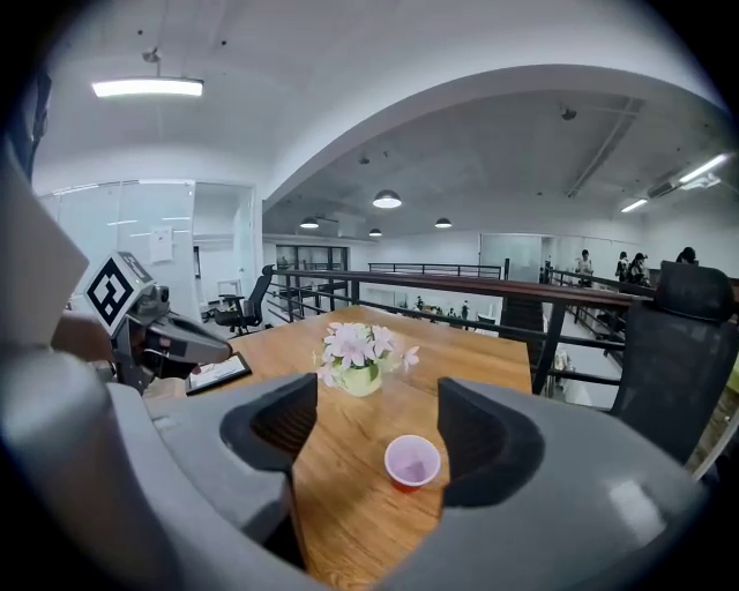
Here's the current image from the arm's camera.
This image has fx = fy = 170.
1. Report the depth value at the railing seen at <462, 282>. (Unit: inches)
32.7 in
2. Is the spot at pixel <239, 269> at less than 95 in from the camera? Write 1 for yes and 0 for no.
0
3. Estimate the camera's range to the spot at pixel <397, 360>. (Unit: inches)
15.2 in
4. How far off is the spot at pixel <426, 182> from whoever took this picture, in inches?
159.8 in
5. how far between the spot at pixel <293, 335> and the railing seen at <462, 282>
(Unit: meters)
0.848 m
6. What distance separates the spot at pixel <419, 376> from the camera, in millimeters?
463 mm
